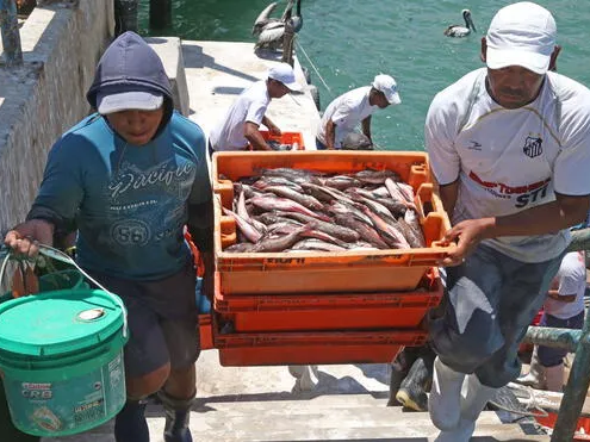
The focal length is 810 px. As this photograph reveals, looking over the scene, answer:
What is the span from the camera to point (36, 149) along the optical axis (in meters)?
5.49

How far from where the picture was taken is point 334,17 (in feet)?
86.8

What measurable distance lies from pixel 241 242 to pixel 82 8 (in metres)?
5.21

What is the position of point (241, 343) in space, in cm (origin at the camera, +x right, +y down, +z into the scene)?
(-27, 61, 407)

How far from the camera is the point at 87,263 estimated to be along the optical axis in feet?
12.6

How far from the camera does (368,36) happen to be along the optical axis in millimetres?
25041

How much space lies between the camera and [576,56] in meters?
23.7

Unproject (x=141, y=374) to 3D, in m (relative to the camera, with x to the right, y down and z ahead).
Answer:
(-0.68, 0.68, 3.63)

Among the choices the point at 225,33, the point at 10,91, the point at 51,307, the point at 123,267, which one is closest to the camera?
the point at 51,307

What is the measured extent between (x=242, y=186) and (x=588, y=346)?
1.97 m

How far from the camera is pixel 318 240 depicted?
400cm

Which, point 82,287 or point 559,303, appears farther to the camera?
point 559,303

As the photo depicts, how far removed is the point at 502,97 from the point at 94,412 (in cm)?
226

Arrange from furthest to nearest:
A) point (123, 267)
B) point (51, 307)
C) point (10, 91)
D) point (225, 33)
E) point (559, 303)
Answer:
point (225, 33)
point (559, 303)
point (10, 91)
point (123, 267)
point (51, 307)

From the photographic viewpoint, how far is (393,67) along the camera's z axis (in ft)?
75.5

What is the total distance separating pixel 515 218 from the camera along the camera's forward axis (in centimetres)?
384

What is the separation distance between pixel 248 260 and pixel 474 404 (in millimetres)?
1582

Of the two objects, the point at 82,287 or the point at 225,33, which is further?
the point at 225,33

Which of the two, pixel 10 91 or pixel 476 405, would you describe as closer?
pixel 476 405

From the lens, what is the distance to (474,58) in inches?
925

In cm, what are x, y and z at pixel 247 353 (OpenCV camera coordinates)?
(-25, 68, 419)

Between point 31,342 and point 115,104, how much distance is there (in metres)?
1.04

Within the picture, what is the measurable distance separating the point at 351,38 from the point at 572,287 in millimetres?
18670
